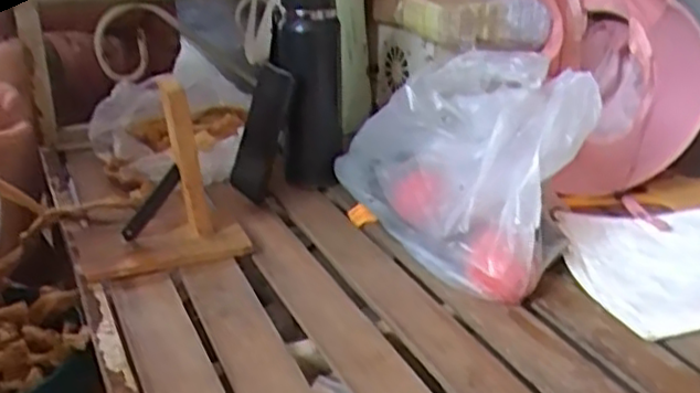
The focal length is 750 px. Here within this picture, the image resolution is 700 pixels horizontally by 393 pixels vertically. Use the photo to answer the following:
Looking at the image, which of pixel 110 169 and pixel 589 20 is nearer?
pixel 110 169

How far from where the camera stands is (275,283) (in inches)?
31.88

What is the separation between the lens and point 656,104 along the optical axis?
1.001m

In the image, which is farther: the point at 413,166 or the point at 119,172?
the point at 119,172

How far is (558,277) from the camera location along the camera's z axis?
0.813m

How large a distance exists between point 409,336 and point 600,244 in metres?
0.263

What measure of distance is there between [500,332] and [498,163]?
0.563 ft

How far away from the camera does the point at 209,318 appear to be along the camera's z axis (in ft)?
2.349

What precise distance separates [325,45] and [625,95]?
1.672 ft

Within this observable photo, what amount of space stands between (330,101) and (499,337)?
47.8 centimetres

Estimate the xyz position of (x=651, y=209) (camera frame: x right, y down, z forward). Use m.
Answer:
(0.377, 0.016, 0.937)

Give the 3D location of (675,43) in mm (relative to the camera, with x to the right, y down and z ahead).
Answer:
(409, -192, 944)

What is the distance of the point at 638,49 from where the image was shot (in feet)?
3.423

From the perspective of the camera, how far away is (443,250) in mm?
777

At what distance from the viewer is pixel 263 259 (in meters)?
0.829

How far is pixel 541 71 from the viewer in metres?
0.765

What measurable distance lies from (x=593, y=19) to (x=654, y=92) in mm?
192

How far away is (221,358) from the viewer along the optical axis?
66.6 cm

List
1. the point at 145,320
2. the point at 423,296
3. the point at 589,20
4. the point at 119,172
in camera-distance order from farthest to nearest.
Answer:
the point at 589,20
the point at 119,172
the point at 423,296
the point at 145,320

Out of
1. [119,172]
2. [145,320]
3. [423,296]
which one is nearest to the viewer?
[145,320]

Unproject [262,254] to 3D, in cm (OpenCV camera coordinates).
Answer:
(-9.7, 6.4, 83.1)

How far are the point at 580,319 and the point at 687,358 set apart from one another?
100 millimetres
